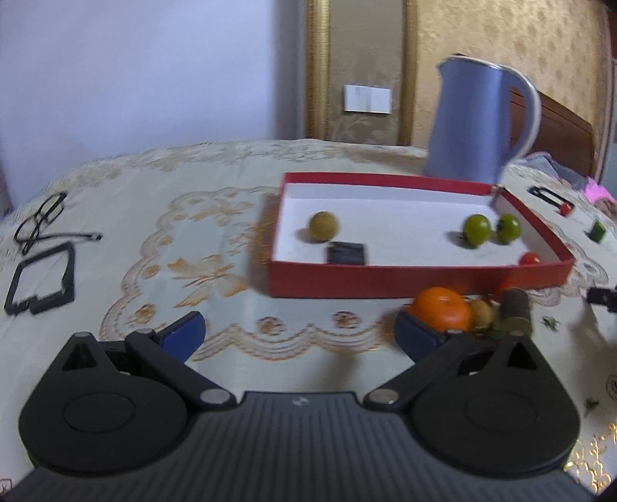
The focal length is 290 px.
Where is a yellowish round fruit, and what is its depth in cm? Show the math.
Position in the image: (324, 227)
Edges: (307, 227), (339, 227)
Size in pixels = 339 - 307 = 32 px
Actual size: about 3.0 cm
Depth = focal length * actual size / size in pixels = 290 * 3.0 / 32 = 27.2 cm
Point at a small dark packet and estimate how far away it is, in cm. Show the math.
Position in the image: (346, 253)
Edges: (326, 252), (365, 254)
Size in pixels = sqrt((365 - 326)^2 + (254 - 252)^2) = 39 px
Actual size: about 2.8 cm
Depth = focal length * actual size / size in pixels = 290 * 2.8 / 39 = 20.8 cm
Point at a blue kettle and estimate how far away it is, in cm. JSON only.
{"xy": [474, 124], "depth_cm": 36.3}
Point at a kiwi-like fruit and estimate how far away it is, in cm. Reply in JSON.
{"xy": [483, 314], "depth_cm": 16.3}
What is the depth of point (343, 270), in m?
0.190
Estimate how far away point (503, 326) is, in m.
0.149
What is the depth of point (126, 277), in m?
0.222
